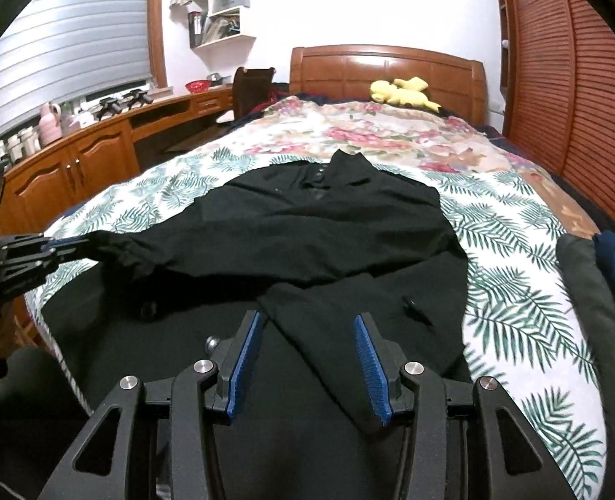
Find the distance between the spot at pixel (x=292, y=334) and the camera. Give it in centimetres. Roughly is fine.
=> 21 cm
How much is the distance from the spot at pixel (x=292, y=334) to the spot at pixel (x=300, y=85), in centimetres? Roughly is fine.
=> 201 cm
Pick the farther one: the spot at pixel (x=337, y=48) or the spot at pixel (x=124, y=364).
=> the spot at pixel (x=337, y=48)
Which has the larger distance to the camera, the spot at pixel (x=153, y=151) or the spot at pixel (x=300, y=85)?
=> the spot at pixel (x=300, y=85)
